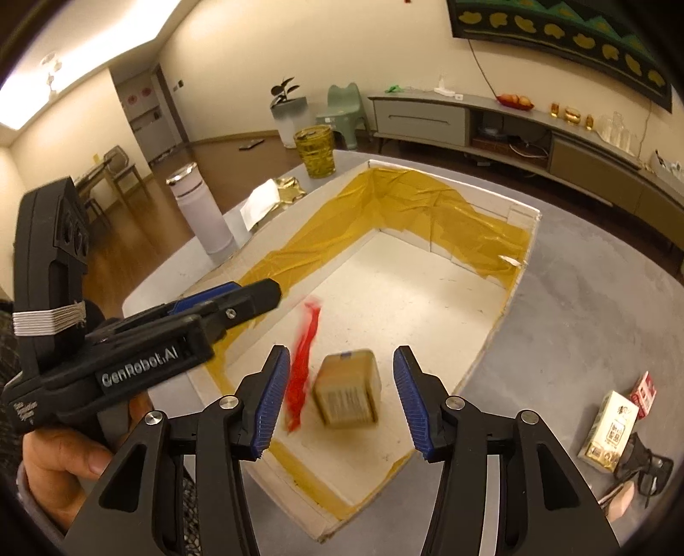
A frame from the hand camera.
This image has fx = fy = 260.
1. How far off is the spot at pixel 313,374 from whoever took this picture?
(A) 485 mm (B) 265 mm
B
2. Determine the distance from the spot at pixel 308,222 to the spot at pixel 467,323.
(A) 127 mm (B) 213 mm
B
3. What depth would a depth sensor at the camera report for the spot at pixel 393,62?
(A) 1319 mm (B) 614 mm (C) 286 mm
A
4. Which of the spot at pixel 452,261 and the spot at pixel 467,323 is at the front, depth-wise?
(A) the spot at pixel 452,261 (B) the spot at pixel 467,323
B
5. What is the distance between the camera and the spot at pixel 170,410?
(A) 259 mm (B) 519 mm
A
